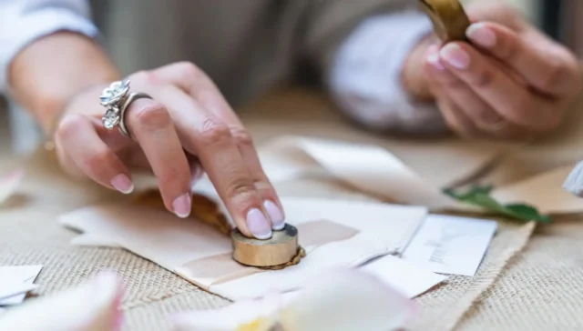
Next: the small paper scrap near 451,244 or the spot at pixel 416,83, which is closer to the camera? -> small paper scrap near 451,244
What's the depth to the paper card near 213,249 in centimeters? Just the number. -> 43.7
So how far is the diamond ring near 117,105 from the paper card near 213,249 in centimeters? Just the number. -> 7.7
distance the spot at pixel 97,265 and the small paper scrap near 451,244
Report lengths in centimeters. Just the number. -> 14.8
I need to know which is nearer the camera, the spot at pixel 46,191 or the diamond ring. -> diamond ring
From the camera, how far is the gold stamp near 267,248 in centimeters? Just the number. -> 41.5
